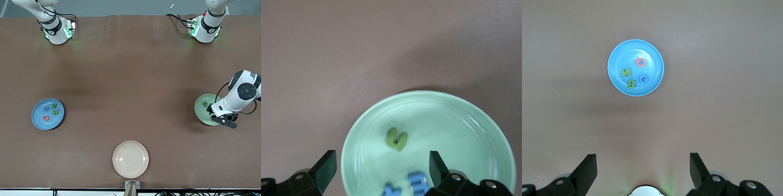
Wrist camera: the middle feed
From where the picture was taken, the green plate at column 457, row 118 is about 18.9 cm away.
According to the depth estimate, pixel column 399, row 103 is 19.0 cm from the camera.
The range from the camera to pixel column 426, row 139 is 20.1 cm.
